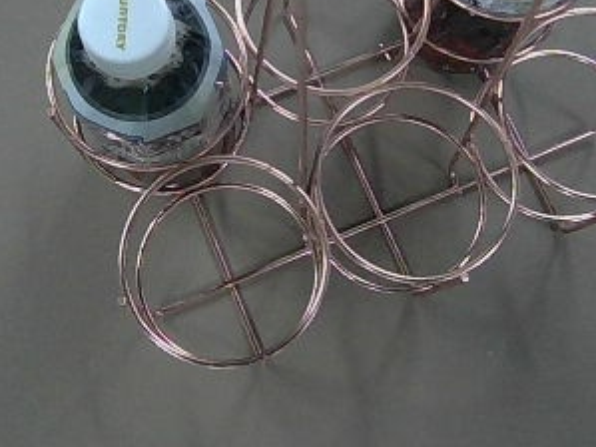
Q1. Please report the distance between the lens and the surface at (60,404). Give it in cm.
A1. The camera is 47.9 centimetres from the surface at (60,404).

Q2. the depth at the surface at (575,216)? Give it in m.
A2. That's 0.459 metres.

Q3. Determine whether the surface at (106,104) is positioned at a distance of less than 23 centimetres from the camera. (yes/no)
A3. no

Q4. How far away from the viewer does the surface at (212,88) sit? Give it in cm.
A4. 33.4 centimetres.

